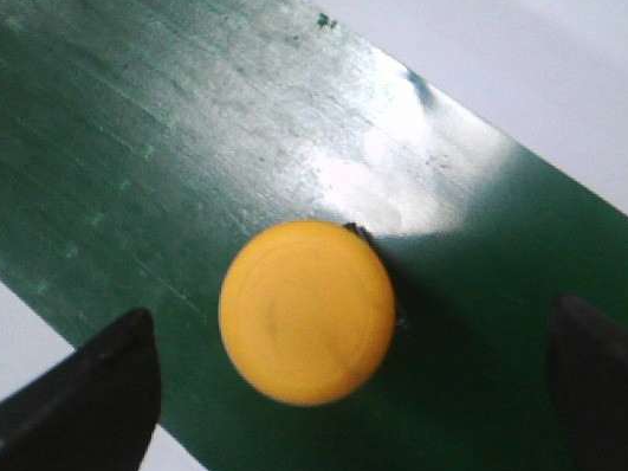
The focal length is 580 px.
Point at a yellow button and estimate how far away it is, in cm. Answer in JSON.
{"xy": [306, 305], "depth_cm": 12.5}
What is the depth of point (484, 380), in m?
0.186
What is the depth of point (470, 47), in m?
0.271
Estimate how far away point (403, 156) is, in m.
0.198
